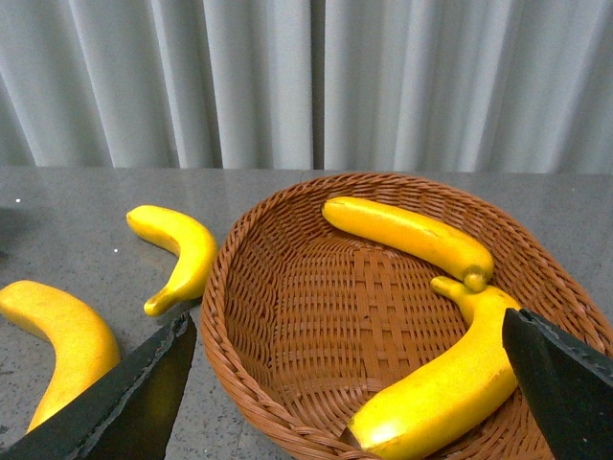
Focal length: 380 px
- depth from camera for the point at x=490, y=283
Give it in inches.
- 12.9 inches
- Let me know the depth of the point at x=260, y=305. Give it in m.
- 0.304 meters
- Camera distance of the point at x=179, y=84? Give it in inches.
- 21.9 inches
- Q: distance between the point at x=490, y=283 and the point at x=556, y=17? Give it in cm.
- 42.3 centimeters
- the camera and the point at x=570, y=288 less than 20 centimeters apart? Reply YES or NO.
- NO
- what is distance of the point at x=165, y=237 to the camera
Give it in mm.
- 395 millimeters
